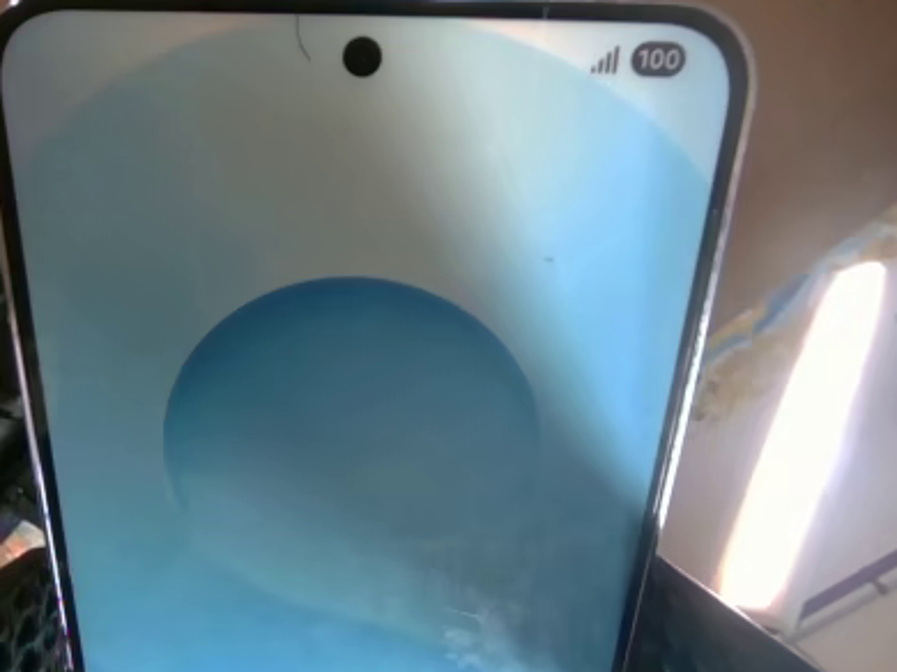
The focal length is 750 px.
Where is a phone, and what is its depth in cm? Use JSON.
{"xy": [359, 196], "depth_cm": 7.4}
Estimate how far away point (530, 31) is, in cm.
6.8
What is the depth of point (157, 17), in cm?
6.8
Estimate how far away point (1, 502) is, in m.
0.441
